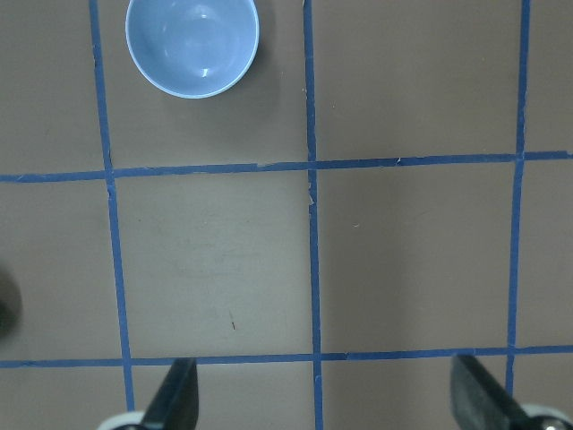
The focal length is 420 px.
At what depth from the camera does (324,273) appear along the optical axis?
1.682 ft

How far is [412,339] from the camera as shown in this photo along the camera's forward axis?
0.535 m

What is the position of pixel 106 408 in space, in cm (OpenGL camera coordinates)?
(-24.8, -25.6, -55.1)

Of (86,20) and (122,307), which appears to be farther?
(122,307)

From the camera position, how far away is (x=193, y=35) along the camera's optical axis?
1.508ft

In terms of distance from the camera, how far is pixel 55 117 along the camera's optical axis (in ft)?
1.583

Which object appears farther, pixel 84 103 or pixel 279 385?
pixel 279 385

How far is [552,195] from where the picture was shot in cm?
49.2

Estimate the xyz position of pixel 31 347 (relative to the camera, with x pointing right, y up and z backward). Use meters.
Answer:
(-0.338, -0.172, -0.538)

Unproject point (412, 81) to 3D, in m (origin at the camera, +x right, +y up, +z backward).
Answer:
(0.132, 0.148, -0.466)

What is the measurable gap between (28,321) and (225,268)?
0.868ft

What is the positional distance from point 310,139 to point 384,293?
210 mm

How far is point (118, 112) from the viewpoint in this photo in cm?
48.0

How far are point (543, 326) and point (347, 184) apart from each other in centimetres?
30.8

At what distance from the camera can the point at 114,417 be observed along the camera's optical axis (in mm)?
549

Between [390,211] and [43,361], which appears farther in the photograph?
[43,361]

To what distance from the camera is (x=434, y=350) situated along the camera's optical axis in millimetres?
531

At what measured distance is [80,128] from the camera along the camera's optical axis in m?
0.484

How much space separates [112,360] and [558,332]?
56.7cm

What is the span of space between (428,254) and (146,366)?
0.384 meters

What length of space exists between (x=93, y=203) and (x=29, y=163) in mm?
87
